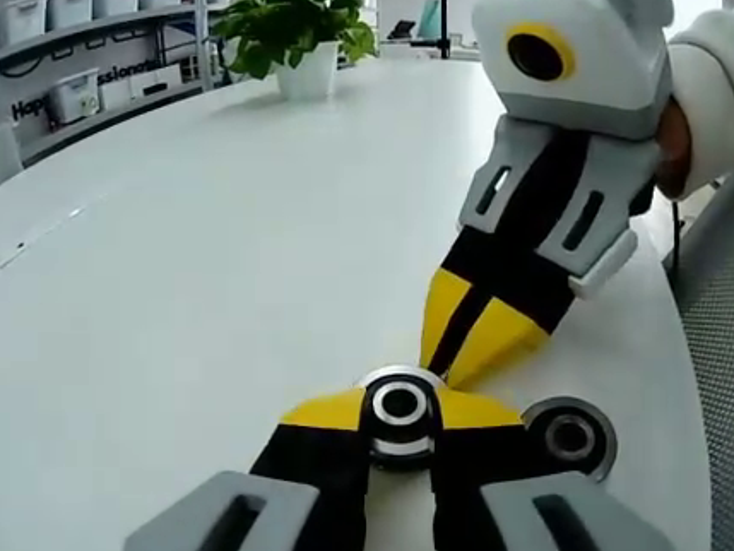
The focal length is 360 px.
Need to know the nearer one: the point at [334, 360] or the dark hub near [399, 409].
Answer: The dark hub near [399, 409], I think.
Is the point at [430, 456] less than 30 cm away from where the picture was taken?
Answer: yep
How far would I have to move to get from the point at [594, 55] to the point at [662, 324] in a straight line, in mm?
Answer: Straight line: 165 mm.
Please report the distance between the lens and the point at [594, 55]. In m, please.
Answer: Roughly 0.082 m from the viewpoint.
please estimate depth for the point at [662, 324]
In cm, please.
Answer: The camera is 16.0 cm from the point at [662, 324].
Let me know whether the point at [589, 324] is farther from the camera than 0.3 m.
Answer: nope
